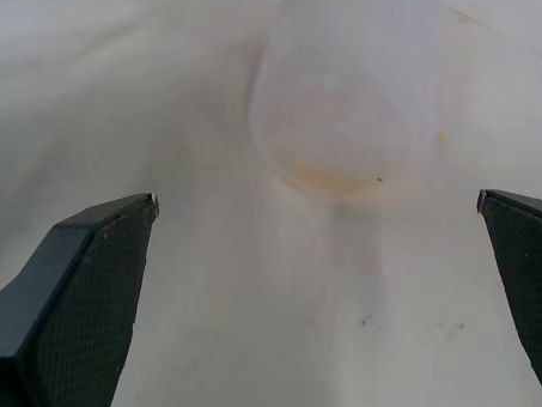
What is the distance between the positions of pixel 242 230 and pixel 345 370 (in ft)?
0.235

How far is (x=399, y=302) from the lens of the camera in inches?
7.25

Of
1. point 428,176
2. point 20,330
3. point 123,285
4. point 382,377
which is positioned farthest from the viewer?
point 428,176

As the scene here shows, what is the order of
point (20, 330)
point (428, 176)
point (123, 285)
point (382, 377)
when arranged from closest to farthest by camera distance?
1. point (20, 330)
2. point (123, 285)
3. point (382, 377)
4. point (428, 176)

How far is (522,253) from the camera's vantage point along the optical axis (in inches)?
3.36

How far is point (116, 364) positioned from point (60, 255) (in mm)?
22

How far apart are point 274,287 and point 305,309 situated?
0.048 feet

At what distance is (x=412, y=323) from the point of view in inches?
6.99

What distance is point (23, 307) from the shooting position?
6.3 cm

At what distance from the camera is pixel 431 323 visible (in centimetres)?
17.8

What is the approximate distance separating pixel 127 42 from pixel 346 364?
9.36 inches

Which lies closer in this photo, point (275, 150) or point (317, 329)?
point (317, 329)

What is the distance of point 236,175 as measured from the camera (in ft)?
0.742

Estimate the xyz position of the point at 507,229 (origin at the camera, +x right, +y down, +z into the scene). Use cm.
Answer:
(4.7, 0.5, 9.2)

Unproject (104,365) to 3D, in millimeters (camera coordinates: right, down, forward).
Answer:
(-26, 25, 76)

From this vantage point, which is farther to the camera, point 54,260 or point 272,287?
point 272,287

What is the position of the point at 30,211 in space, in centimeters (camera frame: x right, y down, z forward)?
(-10.1, 0.3, 20.5)

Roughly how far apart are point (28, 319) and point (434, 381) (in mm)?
141

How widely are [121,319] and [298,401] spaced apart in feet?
0.306

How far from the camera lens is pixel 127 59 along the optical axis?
0.287m

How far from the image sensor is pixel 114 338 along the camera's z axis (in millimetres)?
79

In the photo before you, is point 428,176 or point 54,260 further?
point 428,176

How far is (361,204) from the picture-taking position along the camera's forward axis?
0.718 feet
